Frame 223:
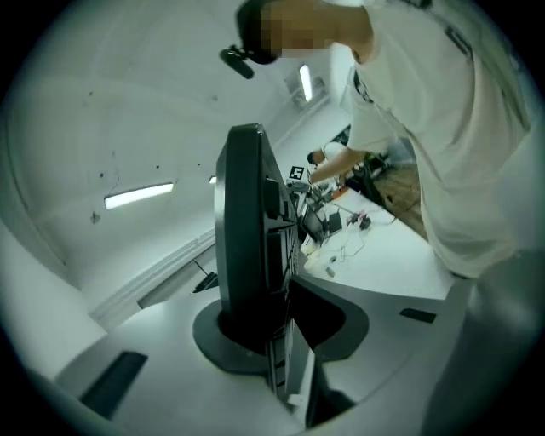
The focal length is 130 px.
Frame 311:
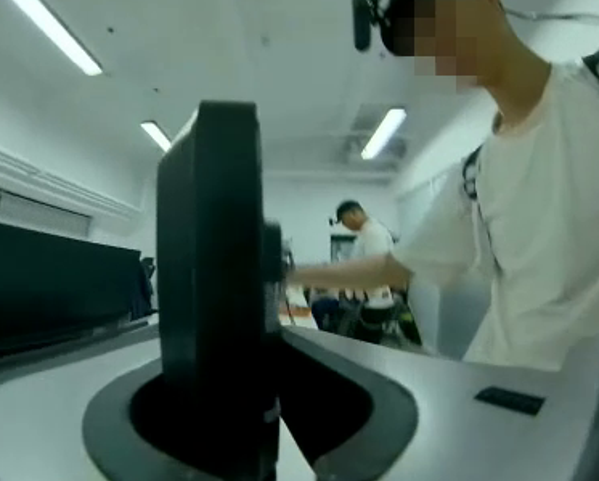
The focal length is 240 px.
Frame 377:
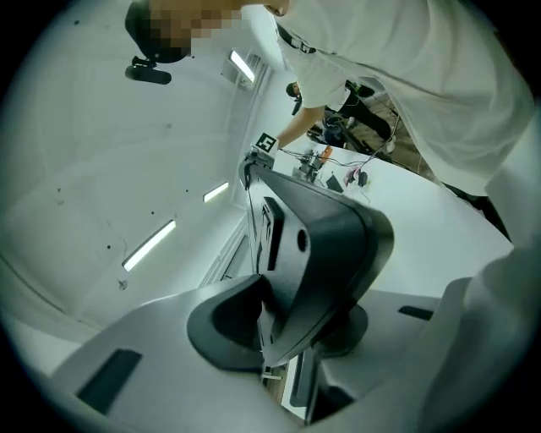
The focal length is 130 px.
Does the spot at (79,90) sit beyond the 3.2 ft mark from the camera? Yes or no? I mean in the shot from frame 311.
yes
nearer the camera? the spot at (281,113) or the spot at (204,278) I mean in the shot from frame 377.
the spot at (204,278)
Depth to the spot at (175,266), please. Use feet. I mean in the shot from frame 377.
around 9.0 ft
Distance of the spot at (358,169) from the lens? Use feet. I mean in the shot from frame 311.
around 16.3 ft
